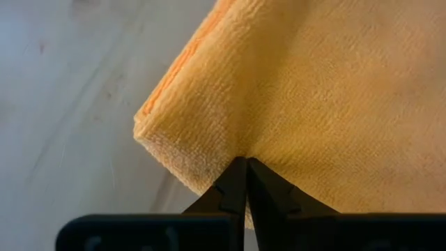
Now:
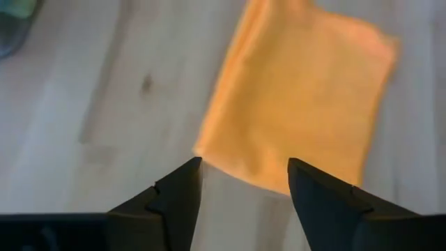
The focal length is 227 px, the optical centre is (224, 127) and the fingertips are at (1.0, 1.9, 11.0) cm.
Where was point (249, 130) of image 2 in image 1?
[265, 121]
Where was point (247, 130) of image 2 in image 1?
[260, 121]
